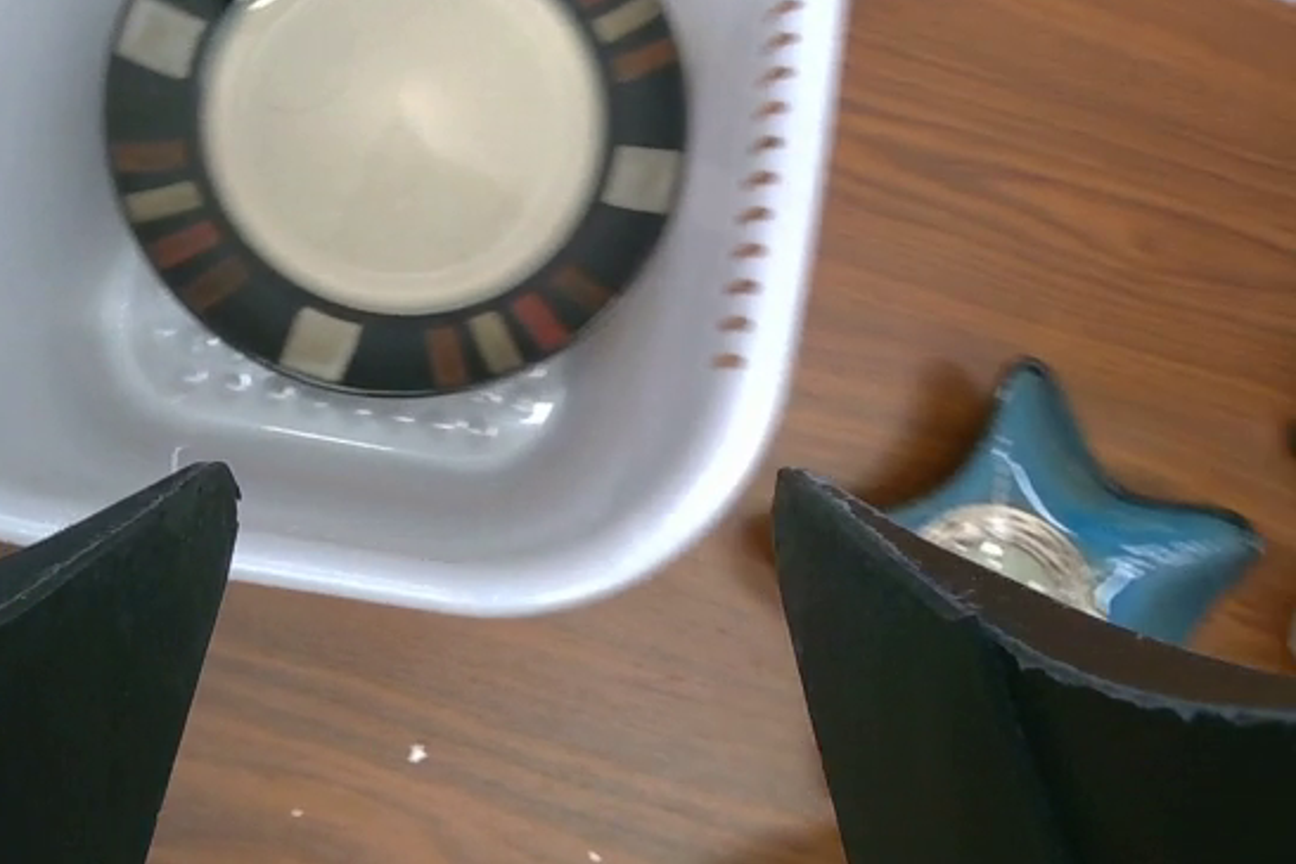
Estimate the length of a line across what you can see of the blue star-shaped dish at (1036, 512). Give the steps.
Physical size ≈ 12.5 cm
Edge pixels: (976, 447), (1198, 620)
Size in pixels = √((1198 − 976)² + (620 − 447)²) = 281 px
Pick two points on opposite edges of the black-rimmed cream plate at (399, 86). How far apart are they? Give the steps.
Physical size ≈ 21.7 cm
Edge pixels: (107, 115), (683, 115)
Size in pixels = 683 − 107 = 576 px
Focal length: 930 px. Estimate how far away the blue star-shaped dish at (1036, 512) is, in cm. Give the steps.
Depth = focal length × physical size / size in pixels = 930 × 12.5 / 281 = 41.4 cm
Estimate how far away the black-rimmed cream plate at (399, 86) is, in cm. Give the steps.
Depth = focal length × physical size / size in pixels = 930 × 21.7 / 576 = 35.0 cm
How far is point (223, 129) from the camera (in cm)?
35.3
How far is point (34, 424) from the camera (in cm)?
31.1
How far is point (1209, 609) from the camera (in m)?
0.404
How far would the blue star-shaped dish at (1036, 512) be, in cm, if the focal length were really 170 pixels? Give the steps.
Depth = focal length × physical size / size in pixels = 170 × 12.5 / 281 = 7.6 cm
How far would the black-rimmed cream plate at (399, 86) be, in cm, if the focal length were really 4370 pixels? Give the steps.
Depth = focal length × physical size / size in pixels = 4370 × 21.7 / 576 = 164.6 cm
